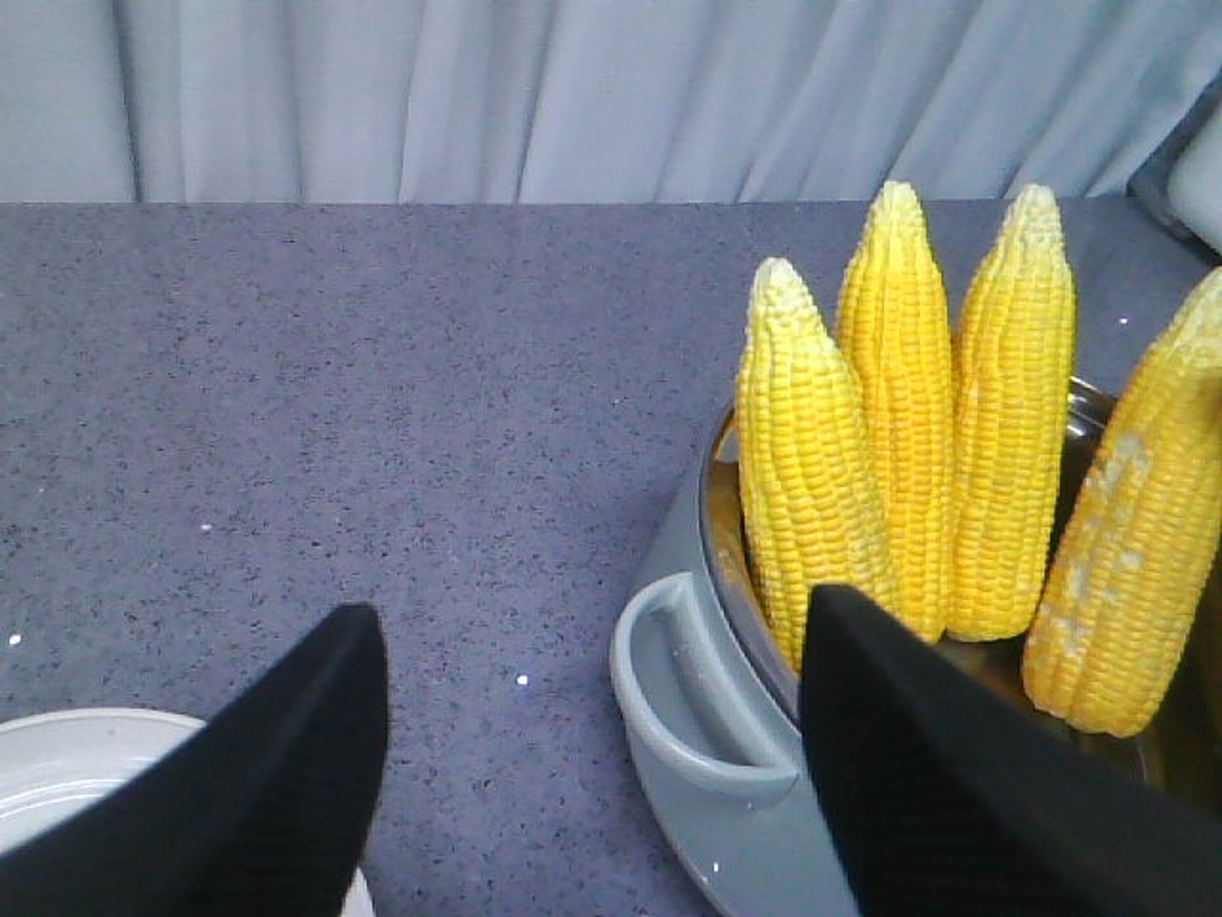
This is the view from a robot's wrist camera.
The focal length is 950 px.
1. Which half of the picture (left or right) would you mask so that the corn at <1016, 323> disappears?
Right
2. To slide the white plate at <65, 759> away from the centre of the photo, which side of it should I push, right or left?
Right
